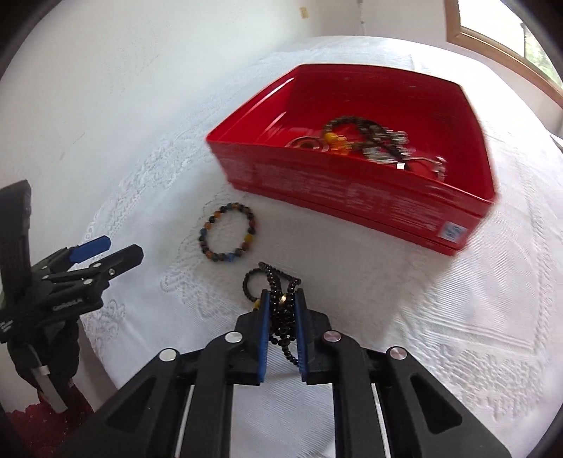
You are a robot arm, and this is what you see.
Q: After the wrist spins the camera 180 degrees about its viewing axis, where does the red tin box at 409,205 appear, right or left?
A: left
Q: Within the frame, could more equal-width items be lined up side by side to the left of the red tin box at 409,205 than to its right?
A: yes
